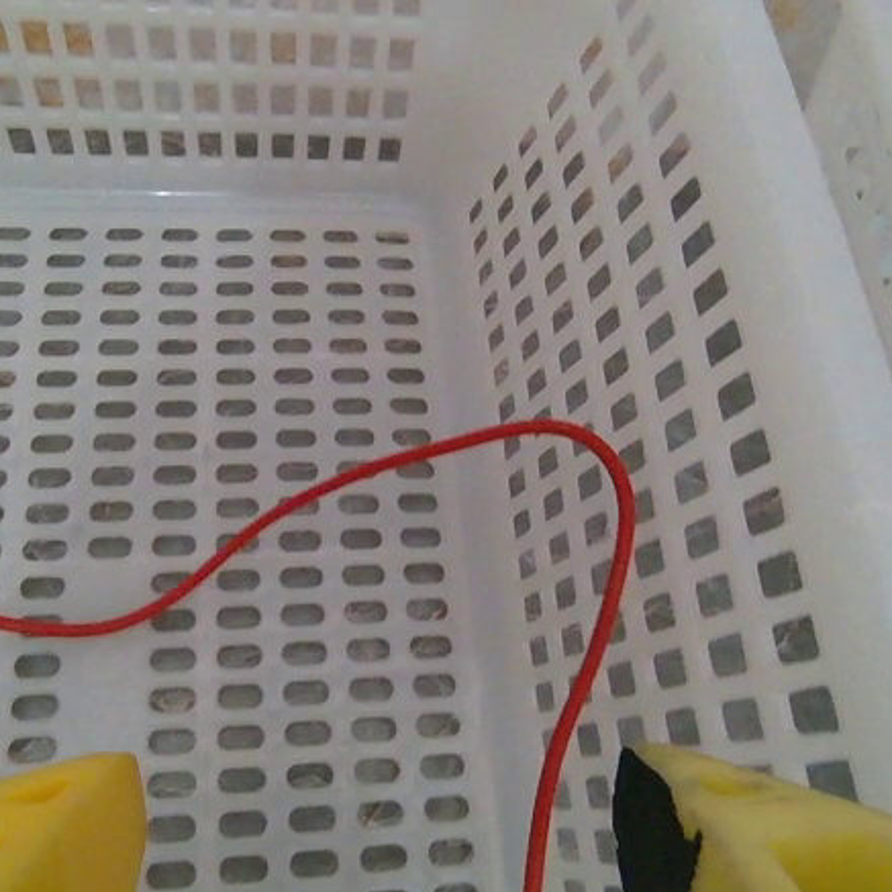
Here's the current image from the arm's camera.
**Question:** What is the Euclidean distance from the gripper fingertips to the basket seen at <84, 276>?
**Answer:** 181 millimeters from the fingertips.

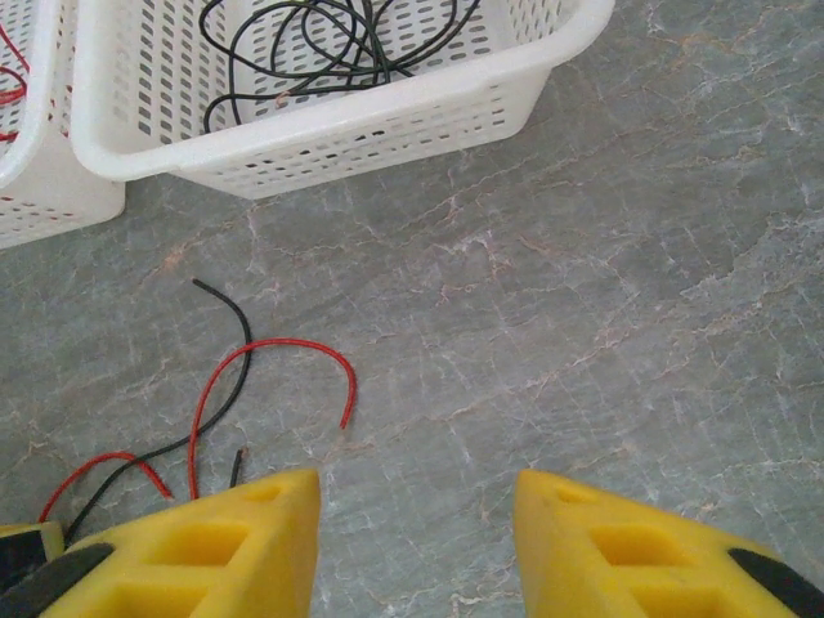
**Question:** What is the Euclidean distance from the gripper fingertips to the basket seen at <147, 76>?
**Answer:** 305 millimeters from the fingertips.

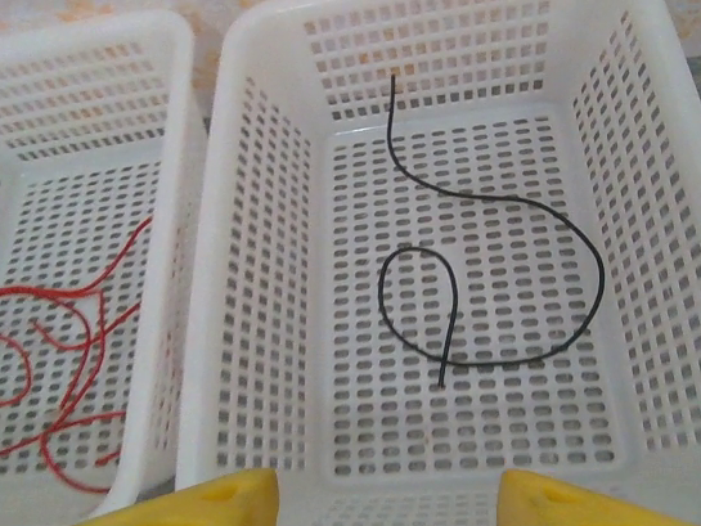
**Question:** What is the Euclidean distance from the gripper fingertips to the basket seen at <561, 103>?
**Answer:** 359 millimeters from the fingertips.

